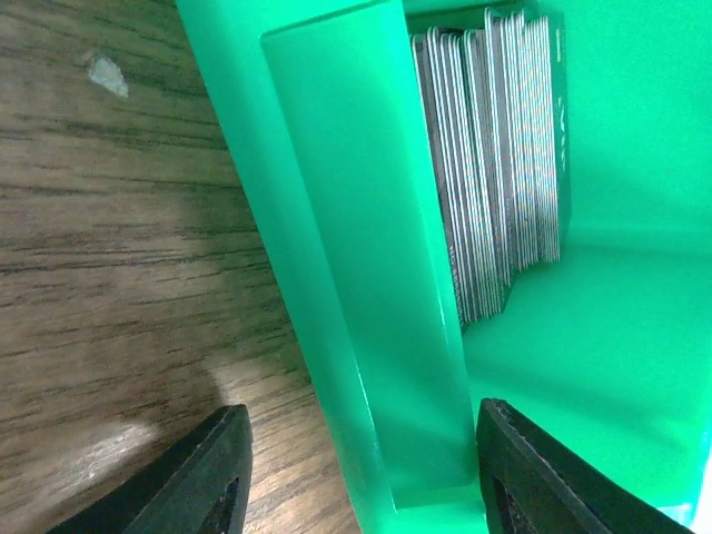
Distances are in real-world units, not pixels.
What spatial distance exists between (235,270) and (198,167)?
0.02 meters

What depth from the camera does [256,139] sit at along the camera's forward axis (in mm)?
62

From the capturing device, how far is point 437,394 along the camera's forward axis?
0.08m

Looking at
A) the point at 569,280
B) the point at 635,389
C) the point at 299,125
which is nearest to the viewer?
the point at 299,125

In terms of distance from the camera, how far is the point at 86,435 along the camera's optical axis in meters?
0.08

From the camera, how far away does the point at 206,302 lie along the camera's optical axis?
0.09 m

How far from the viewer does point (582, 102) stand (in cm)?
16.8

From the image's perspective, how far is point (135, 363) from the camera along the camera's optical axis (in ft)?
0.27

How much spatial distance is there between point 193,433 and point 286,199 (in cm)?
4.5

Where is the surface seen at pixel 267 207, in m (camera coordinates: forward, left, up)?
(0.066, 0.014, 0.010)

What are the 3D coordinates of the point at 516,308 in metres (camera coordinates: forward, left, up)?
(0.144, -0.052, -0.013)

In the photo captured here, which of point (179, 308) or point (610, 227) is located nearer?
point (179, 308)

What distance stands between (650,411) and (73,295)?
0.413ft

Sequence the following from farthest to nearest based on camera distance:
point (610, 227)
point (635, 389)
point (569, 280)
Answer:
point (610, 227)
point (569, 280)
point (635, 389)

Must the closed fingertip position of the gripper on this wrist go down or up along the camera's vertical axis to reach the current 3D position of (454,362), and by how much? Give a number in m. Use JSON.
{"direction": "up", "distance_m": 0.018}

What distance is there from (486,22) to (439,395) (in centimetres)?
10.4

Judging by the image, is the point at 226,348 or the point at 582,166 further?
the point at 582,166

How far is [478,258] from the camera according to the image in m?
0.14

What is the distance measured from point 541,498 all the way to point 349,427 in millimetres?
35

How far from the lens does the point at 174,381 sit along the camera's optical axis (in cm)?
8.8

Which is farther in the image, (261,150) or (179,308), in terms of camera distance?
(179,308)

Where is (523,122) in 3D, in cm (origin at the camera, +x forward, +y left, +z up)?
(14.2, -5.3, 4.8)

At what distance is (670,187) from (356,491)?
162 millimetres

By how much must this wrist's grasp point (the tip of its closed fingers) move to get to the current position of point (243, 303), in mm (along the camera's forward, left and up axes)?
(2, 27, 27)

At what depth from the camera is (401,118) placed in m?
0.06

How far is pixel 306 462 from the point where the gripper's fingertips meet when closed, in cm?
3.1

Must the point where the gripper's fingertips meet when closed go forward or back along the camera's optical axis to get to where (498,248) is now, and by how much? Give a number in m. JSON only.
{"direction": "forward", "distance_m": 0.050}
